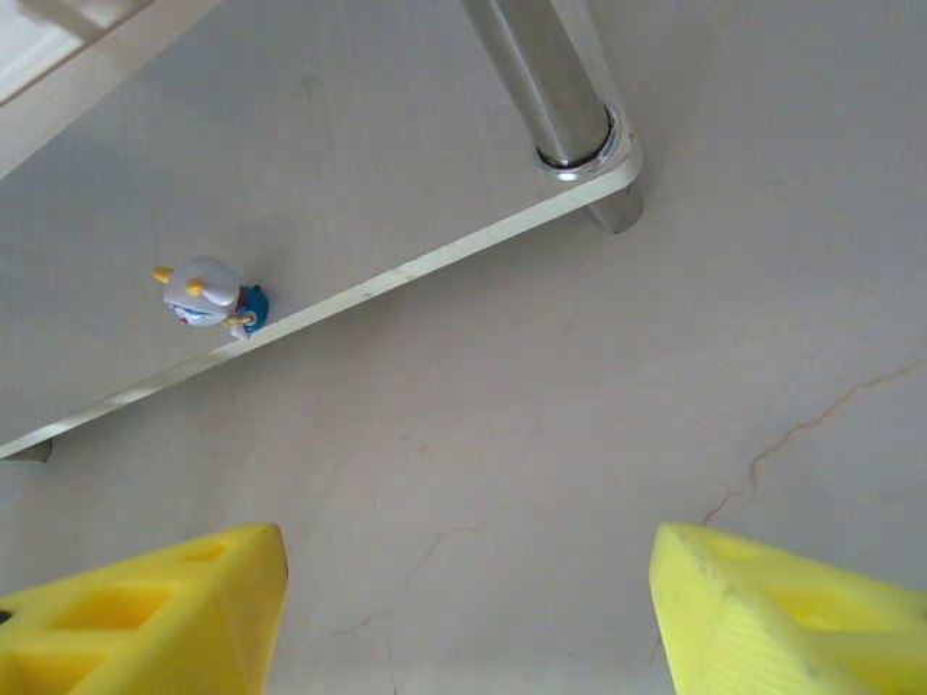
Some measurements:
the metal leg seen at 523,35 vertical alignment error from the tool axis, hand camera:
8 centimetres up.
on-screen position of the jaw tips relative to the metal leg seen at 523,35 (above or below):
Below.
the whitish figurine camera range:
22 centimetres.
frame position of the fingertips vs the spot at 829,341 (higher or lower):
Lower.
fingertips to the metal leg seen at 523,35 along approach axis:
10 centimetres.
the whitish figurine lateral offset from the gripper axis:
10 centimetres to the left.
